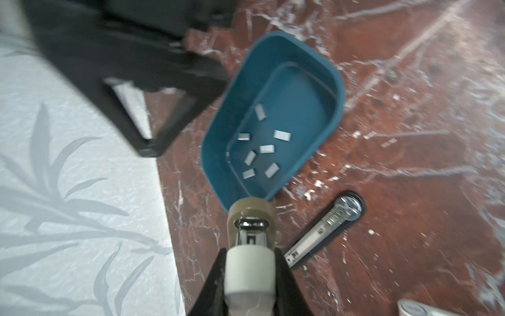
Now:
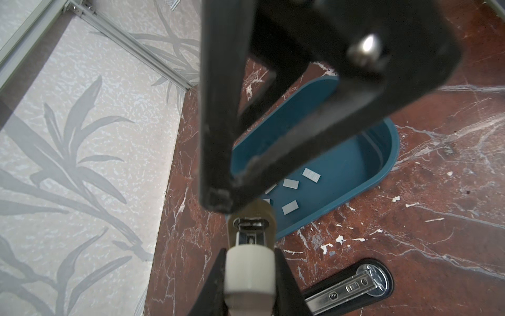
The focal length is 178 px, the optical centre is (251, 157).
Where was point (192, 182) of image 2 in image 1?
[182, 174]
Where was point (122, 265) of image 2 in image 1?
[148, 265]
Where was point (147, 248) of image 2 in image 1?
[165, 243]
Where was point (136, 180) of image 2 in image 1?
[129, 191]
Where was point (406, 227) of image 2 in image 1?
[367, 156]
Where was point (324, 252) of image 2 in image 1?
[308, 198]
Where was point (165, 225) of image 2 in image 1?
[172, 220]
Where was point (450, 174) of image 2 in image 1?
[395, 97]
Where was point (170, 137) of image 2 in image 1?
hidden
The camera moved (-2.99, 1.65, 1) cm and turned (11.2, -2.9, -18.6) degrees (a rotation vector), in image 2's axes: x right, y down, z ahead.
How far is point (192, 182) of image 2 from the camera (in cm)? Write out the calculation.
Same point in image 1: (182, 174)
Lens distortion: small
Corrected for the turn = (182, 174) rotated by (-11.2, 2.9, 18.6) degrees = (183, 187)
Shift in x = 183 - 192 = -9 px, too small to triangulate
Depth by eye: about 48.4 cm
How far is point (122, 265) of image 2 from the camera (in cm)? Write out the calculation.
Same point in image 1: (148, 265)
Lens distortion: small, but non-square pixels can throw off triangulation
Depth by eye: about 46.4 cm
